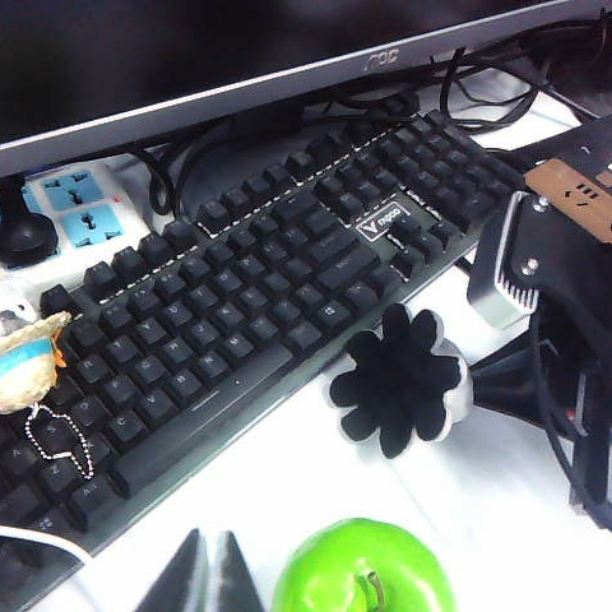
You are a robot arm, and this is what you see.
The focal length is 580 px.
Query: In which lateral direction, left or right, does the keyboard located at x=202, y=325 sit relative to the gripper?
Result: left
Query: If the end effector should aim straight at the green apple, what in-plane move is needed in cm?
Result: right by 4.4 centimetres and down by 12.5 centimetres
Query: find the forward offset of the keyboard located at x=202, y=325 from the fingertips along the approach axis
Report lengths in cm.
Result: 22.3 centimetres
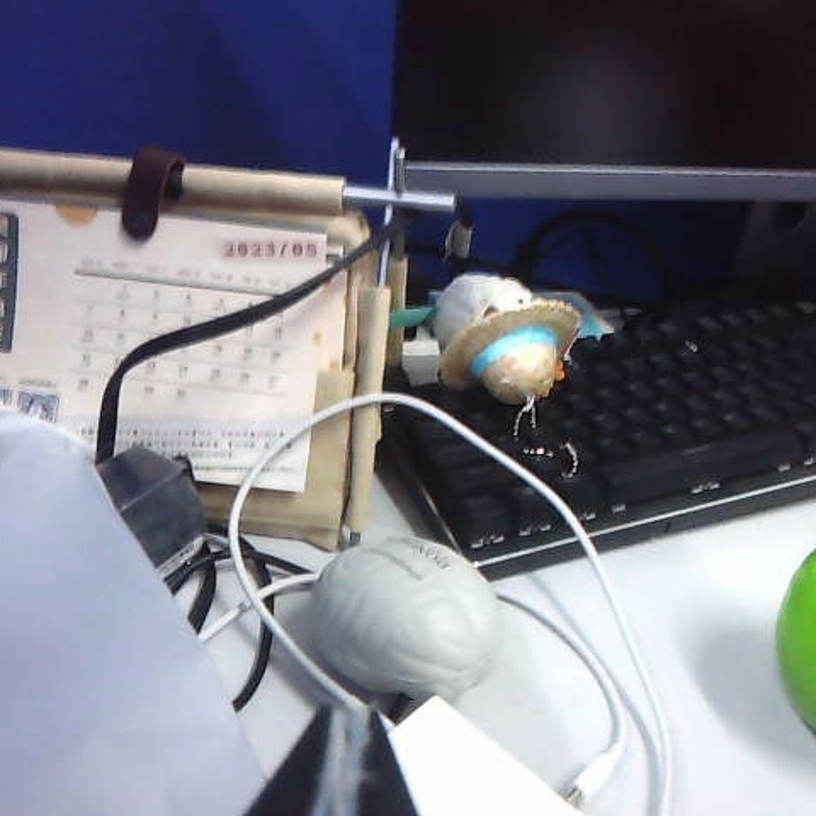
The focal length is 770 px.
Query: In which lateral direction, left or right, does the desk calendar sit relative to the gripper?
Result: left
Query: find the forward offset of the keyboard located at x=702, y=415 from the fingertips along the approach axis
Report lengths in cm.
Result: 29.1 centimetres
